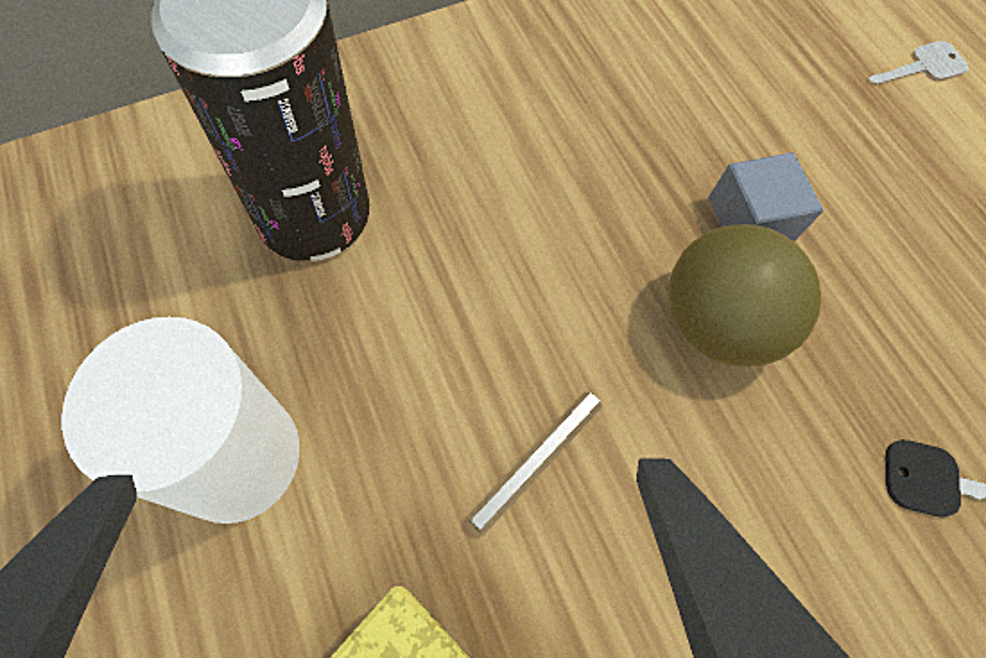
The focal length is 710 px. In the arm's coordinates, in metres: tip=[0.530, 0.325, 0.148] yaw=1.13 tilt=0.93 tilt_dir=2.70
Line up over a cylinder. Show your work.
Cylinder: at (180, 422)
Spot straight below the gripper: (423, 543)
Gap right in the picture ~ -0.066 m
Gap up in the picture ~ 0.029 m
Picture right, in the arm's axes = (cos(yaw), sin(yaw)) = (cos(1.13), sin(1.13)) = (0.427, 0.904)
Picture up, in the arm's axes = (-sin(yaw), cos(yaw)) = (-0.904, 0.427)
Move = gap right * picture right + gap up * picture up = -0.066 * (0.427, 0.904) + 0.029 * (-0.904, 0.427) = (-0.054, -0.047) m
Goal = tip + move = (0.530, 0.325) + (-0.054, -0.047) = (0.476, 0.278) m
Length of the move = sqrt((-0.054)**2 + (-0.047)**2) = 0.072 m
Lined up to begin with (within 0.02 m)? 0.072 >= 0.02, so no
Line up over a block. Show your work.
Block: at (766, 196)
Spot straight below the gripper: (423, 543)
Gap right in the picture ~ 0.150 m
Gap up in the picture ~ 0.130 m
Picture right, in the arm's axes = (cos(yaw), sin(yaw)) = (cos(1.13), sin(1.13)) = (0.427, 0.904)
Picture up, in the arm's axes = (-sin(yaw), cos(yaw)) = (-0.904, 0.427)
Move = gap right * picture right + gap up * picture up = 0.150 * (0.427, 0.904) + 0.130 * (-0.904, 0.427) = (-0.053, 0.191) m
Goal = tip + move = (0.530, 0.325) + (-0.053, 0.191) = (0.477, 0.516) m
Length of the move = sqrt((-0.053)**2 + 0.191**2) = 0.198 m
Lined up to begin with (within 0.02 m)? 0.198 >= 0.02, so no
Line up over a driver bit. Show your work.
Driver bit: at (535, 463)
Spot straight below the gripper: (423, 543)
Gap right in the picture ~ 0.044 m
Gap up in the picture ~ 0.027 m
Picture right, in the arm's axes = (cos(yaw), sin(yaw)) = (cos(1.13), sin(1.13)) = (0.427, 0.904)
Picture up, in the arm's axes = (-sin(yaw), cos(yaw)) = (-0.904, 0.427)
Move = gap right * picture right + gap up * picture up = 0.044 * (0.427, 0.904) + 0.027 * (-0.904, 0.427) = (-0.006, 0.051) m
Goal = tip + move = (0.530, 0.325) + (-0.006, 0.051) = (0.524, 0.376) m
Length of the move = sqrt((-0.006)**2 + 0.051**2) = 0.051 m
Lined up to begin with (within 0.02 m)? 0.051 >= 0.02, so no
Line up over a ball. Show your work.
Ball: at (744, 294)
Spot straight below the gripper: (423, 543)
Gap right in the picture ~ 0.120 m
Gap up in the picture ~ 0.076 m
Picture right, in the arm's axes = (cos(yaw), sin(yaw)) = (cos(1.13), sin(1.13)) = (0.427, 0.904)
Picture up, in the arm's axes = (-sin(yaw), cos(yaw)) = (-0.904, 0.427)
Move = gap right * picture right + gap up * picture up = 0.120 * (0.427, 0.904) + 0.076 * (-0.904, 0.427) = (-0.017, 0.141) m
Goal = tip + move = (0.530, 0.325) + (-0.017, 0.141) = (0.513, 0.466) m
Length of the move = sqrt((-0.017)**2 + 0.141**2) = 0.142 m
Lined up to begin with (within 0.02 m)? 0.142 >= 0.02, so no
